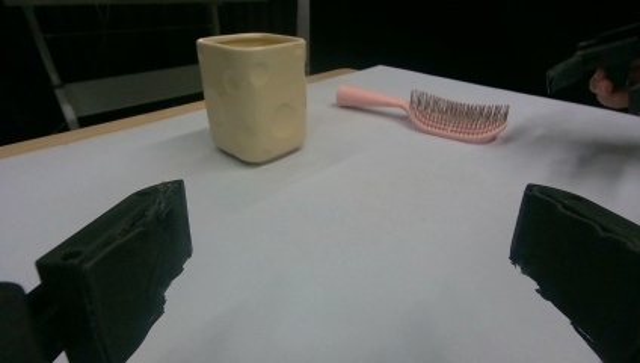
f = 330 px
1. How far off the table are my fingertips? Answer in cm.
About 9.2 centimeters.
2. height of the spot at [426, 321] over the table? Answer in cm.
About 0.0 centimeters.
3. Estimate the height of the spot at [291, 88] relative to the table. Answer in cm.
About 7.1 centimeters.
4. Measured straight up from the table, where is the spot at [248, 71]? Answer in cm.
About 9.3 centimeters.
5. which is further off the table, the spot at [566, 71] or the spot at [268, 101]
The spot at [566, 71].
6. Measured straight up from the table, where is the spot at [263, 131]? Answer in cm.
About 3.8 centimeters.
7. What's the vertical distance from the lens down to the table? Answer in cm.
About 15.6 centimeters.
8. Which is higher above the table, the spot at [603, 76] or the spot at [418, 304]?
The spot at [603, 76].
